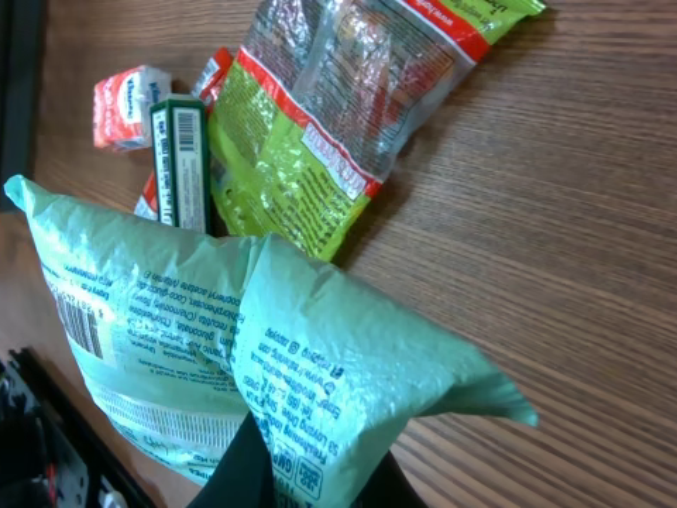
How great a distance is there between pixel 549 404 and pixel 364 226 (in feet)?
0.37

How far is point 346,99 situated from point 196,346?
159 mm

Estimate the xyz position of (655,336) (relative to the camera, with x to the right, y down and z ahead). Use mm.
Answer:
(108, 28, 162)

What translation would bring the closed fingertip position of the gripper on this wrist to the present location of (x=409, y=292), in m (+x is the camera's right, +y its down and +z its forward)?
(0.039, -0.016, 0.124)

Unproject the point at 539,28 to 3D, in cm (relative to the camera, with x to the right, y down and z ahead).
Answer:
(7.9, -8.9, 18.3)

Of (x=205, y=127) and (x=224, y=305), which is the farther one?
(x=205, y=127)

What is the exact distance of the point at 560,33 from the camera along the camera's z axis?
0.18 metres

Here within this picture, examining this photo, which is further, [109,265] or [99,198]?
[99,198]

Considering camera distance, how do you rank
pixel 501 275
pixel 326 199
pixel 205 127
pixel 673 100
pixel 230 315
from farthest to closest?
1. pixel 205 127
2. pixel 326 199
3. pixel 501 275
4. pixel 673 100
5. pixel 230 315

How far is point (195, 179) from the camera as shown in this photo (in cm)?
28.5

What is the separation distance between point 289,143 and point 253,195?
4.3 centimetres

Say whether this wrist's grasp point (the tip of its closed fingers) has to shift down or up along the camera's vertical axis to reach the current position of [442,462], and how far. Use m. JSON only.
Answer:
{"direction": "down", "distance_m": 0.059}

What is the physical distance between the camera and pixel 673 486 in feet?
0.21

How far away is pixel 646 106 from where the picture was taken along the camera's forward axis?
16.3 cm

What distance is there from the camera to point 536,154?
0.18m

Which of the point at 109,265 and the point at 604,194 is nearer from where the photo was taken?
the point at 109,265

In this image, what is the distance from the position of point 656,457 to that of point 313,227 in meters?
0.17

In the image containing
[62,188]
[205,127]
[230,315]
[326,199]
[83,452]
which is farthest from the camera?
[62,188]

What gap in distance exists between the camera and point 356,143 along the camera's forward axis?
0.703 ft

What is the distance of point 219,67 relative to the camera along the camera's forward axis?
296 millimetres

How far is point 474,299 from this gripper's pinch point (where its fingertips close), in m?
0.12

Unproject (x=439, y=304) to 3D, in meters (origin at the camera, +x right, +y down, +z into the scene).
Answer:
(0.045, 0.023, 0.209)

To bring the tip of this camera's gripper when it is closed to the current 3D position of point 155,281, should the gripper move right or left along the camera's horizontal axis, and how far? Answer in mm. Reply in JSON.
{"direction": "left", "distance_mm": 30}

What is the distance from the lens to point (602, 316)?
0.561 feet

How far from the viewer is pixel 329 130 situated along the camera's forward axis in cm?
22.3

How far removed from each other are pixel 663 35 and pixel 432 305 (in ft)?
0.42

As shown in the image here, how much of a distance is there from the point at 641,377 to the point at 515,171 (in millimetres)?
87
